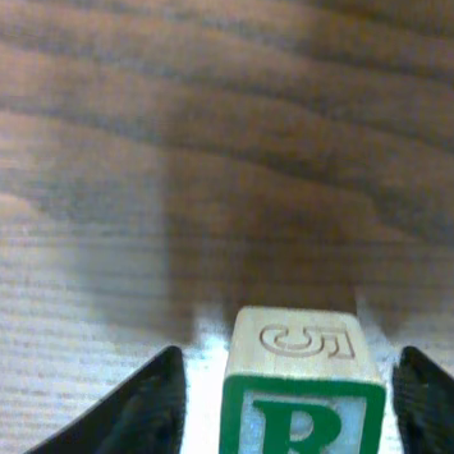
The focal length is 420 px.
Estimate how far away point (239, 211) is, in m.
0.098
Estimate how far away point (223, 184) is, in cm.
9.7
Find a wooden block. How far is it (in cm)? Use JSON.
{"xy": [305, 391], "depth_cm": 7.5}
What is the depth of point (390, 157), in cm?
9.6
